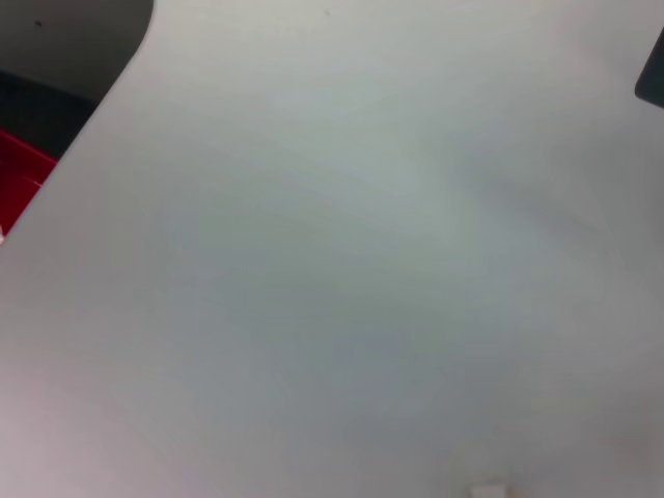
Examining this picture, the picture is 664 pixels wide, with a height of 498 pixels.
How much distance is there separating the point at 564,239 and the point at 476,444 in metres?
0.074

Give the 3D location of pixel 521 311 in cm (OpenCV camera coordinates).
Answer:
(5.9, 1.9, 20.2)

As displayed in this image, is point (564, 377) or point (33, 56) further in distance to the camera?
point (33, 56)

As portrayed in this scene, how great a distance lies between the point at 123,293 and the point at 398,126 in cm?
10.2

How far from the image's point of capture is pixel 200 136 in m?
0.196

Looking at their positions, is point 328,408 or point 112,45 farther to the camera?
point 112,45

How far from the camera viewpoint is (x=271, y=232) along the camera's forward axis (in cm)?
19.3

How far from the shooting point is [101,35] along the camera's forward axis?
0.725 m

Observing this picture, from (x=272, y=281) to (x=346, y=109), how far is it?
0.207 ft

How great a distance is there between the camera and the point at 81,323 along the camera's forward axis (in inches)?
6.92

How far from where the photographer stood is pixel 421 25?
0.726 ft

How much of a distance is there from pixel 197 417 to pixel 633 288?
0.479ft

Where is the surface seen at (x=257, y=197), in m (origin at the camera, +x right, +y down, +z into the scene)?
(-0.025, -0.017, 0.195)

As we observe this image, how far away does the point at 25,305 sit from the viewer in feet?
0.571

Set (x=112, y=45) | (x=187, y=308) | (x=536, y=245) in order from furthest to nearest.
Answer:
(x=112, y=45) → (x=536, y=245) → (x=187, y=308)

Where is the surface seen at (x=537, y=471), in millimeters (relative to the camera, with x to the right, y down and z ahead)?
(60, 66, 190)

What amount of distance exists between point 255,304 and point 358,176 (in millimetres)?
53

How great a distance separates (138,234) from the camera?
185 mm

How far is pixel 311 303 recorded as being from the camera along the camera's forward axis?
190 mm

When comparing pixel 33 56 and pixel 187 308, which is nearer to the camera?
pixel 187 308

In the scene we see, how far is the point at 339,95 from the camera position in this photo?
20.9cm

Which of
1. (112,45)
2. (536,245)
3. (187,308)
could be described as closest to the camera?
(187,308)

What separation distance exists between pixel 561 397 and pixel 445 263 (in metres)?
0.055
